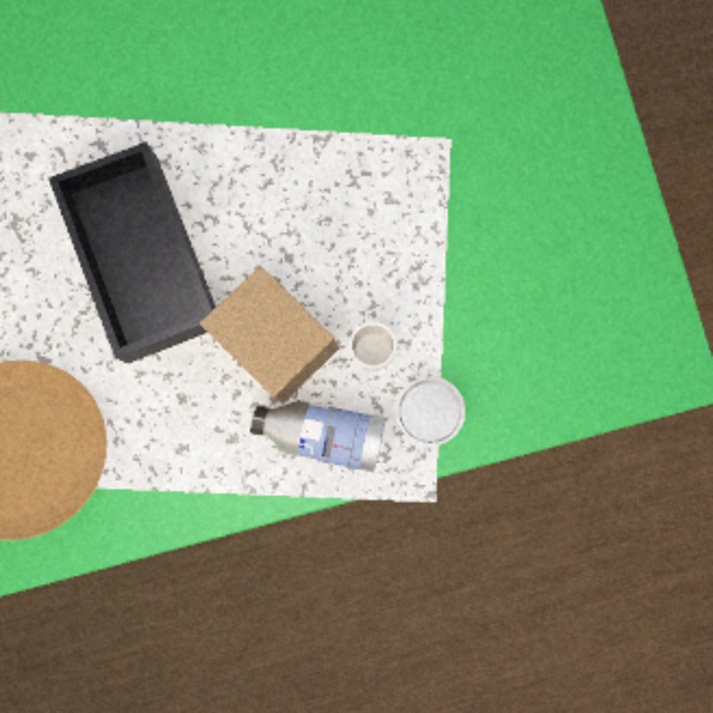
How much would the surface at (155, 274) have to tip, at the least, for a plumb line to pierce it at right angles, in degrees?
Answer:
around 0 degrees
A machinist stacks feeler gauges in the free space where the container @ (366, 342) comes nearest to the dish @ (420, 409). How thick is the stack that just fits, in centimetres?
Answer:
around 3.0cm
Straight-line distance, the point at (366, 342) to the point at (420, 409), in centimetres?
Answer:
around 9.3cm
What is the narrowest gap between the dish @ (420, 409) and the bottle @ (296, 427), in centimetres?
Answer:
around 1.2cm
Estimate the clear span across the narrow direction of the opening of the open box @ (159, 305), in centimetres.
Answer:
around 9.1cm
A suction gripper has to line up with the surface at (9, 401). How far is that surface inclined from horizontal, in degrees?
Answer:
around 0 degrees
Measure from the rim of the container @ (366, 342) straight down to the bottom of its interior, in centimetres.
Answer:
around 4.9cm
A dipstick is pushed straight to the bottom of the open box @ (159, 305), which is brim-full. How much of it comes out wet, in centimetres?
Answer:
around 4.1cm
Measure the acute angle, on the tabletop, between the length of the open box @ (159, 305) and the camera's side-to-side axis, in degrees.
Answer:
around 68 degrees
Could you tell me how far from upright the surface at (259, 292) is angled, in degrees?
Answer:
around 90 degrees
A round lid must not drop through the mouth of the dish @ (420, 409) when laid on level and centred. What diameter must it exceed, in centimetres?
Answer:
around 6.7cm
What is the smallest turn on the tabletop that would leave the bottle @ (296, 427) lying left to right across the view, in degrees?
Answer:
around 12 degrees
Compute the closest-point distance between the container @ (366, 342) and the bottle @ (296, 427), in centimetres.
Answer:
around 4.6cm
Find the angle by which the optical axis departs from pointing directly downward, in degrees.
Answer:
around 8 degrees
